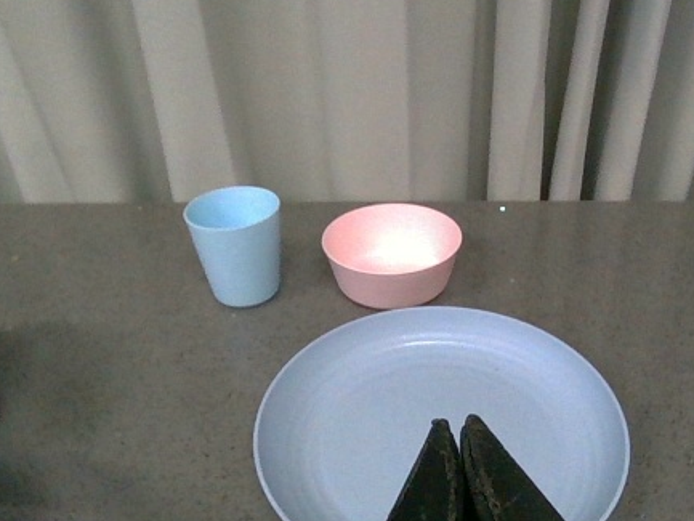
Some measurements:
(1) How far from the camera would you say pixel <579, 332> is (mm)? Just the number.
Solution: 488
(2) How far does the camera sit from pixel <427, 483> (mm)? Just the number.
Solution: 80
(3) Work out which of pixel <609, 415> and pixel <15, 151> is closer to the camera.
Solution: pixel <609, 415>
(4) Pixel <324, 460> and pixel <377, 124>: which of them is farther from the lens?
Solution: pixel <377, 124>
